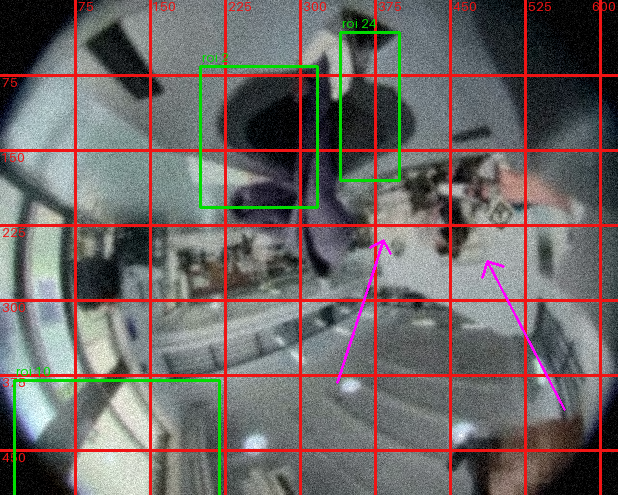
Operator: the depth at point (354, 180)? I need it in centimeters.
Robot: 215 cm
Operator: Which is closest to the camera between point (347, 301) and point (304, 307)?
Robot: point (304, 307)
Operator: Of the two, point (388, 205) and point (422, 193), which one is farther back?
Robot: point (422, 193)
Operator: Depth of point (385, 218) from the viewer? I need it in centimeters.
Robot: 240 cm
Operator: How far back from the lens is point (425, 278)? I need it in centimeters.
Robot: 314 cm
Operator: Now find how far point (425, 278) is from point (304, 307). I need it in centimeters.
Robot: 354 cm
